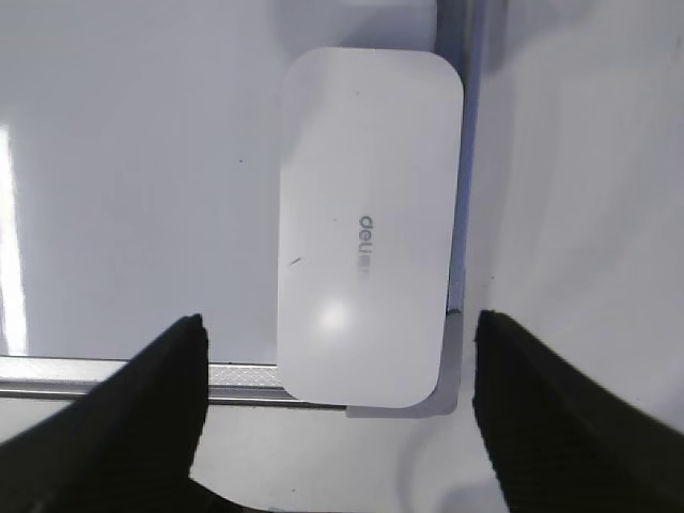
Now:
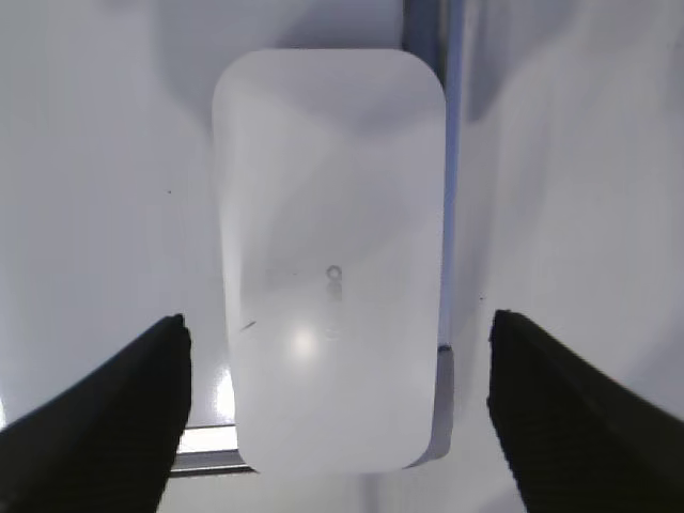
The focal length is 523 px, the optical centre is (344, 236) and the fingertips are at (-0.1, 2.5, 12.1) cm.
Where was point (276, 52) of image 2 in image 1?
[335, 50]
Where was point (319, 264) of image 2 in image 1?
[354, 212]
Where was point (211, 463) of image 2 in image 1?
[263, 396]
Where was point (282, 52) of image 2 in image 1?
[340, 51]
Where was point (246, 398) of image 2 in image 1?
[289, 324]
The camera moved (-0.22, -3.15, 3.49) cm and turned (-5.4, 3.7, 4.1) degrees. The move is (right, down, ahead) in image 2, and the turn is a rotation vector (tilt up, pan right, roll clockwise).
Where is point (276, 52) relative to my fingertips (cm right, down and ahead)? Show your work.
In image 1: (335, 50)
Lens distortion: small
With the camera's turn undone = (335, 50) rotated by (5.4, -3.7, -4.1) degrees = (284, -6)
Shift in y = -6 - 52 = -58 px
Pixels from centre = -6 - 236 = -242 px
Depth = (focal length * move down - pixels from centre * move ahead) / shift = (523 * (-3.15) - (-242) * 3.49) / (-58) = (-1647.45 - (-844.58)) / (-58) = -802.87 / (-58) = 13.8 cm
Right of the camera = (x - centre x) * depth / focal length = (276 - 344) * 13.8 / 523 = -1.8 cm
Down from the camera = (y - centre y) * depth / focal length = (52 - 236) * 13.8 / 523 = -4.9 cm
From the fingertips = (right, down, depth) - fingertips = (-1.8, -4.9, 13.8) - (-0.1, 2.5, 12.1) = (-1.7, -7.4, 1.7) cm
Between the fingers? no
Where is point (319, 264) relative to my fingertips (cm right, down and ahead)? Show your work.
In image 1: (354, 212)
Lens distortion: small
With the camera's turn undone = (354, 212) rotated by (5.4, -3.7, -4.1) degrees = (317, 163)
Shift in y = 163 - 264 = -101 px
Pixels from centre = 163 - 236 = -73 px
Depth = (focal length * move down - pixels from centre * move ahead) / shift = (523 * (-3.15) - (-73) * 3.49) / (-101) = (-1647.45 - (-254.77)) / (-101) = -1392.68 / (-101) = 13.8 cm
Right of the camera = (x - centre x) * depth / focal length = (319 - 344) * 13.8 / 523 = -0.7 cm
Down from the camera = (y - centre y) * depth / focal length = (264 - 236) * 13.8 / 523 = 0.7 cm
From the fingertips = (right, down, depth) - fingertips = (-0.7, 0.7, 13.8) - (-0.1, 2.5, 12.1) = (-0.6, -1.8, 1.7) cm
Between the fingers? no
